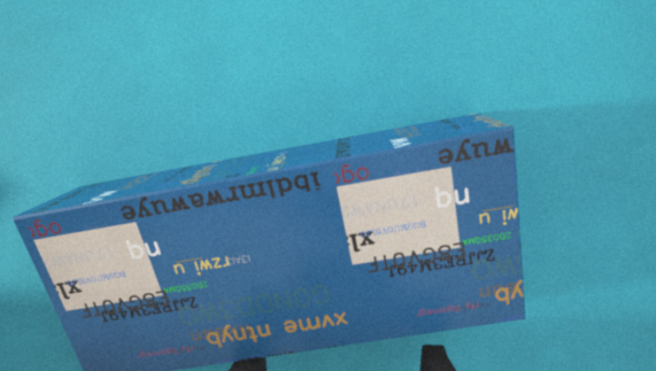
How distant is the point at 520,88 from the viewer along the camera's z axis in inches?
5.34

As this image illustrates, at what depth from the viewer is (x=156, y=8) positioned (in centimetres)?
13.4

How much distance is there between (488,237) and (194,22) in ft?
0.406

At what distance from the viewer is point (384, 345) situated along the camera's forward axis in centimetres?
17.3

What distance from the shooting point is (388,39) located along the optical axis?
13.3 centimetres

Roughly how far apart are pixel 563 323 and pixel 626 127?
8.7 centimetres

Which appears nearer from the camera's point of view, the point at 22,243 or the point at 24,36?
the point at 24,36

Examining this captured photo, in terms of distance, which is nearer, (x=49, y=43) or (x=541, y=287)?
(x=49, y=43)

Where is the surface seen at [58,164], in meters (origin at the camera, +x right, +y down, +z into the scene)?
(-0.106, -0.008, 0.154)

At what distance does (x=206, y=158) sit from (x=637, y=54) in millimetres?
163

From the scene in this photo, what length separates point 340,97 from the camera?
0.460 feet

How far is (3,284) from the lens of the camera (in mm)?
172

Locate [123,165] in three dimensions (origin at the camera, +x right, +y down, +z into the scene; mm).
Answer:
(-80, -8, 153)

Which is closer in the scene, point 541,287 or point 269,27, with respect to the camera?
point 269,27

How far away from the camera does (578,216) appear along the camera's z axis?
0.491ft

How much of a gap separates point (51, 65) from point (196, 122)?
0.055 metres

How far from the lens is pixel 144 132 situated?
5.83 inches
